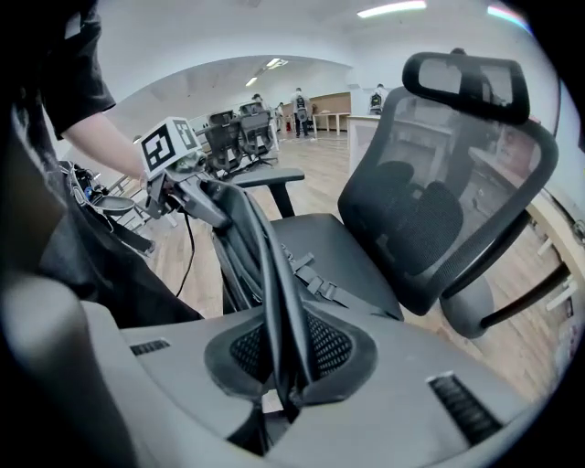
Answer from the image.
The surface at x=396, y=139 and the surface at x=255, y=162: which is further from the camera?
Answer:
The surface at x=255, y=162
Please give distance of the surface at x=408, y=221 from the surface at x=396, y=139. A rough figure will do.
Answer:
25 cm
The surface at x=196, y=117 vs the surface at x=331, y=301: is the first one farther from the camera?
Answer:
Yes
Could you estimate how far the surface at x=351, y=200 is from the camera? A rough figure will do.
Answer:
48 cm
